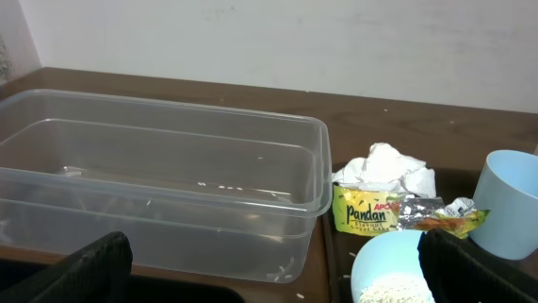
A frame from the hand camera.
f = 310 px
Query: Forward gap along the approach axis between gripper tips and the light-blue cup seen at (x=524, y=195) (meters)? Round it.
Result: 0.13 m from the fingertips.
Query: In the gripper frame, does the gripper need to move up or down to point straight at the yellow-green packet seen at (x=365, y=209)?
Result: The gripper should go down.
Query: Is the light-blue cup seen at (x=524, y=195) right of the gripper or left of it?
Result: Right, judging by the image.
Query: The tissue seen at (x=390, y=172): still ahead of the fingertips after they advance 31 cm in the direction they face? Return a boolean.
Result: false
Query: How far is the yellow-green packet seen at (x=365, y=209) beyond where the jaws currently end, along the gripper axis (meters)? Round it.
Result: Something like 0.19 m.
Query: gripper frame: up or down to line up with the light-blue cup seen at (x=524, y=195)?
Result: It's down.
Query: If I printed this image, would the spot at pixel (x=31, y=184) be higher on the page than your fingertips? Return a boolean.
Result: True.
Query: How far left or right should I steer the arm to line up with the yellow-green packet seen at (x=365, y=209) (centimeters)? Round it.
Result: 9 cm to the right, roughly.
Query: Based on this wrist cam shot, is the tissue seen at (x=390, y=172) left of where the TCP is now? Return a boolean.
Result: false
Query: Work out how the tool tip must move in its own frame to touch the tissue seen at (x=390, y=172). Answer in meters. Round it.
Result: Move 0.13 m to the right, 0.12 m down and 0.23 m forward.
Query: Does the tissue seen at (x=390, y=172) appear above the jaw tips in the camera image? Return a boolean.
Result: True.
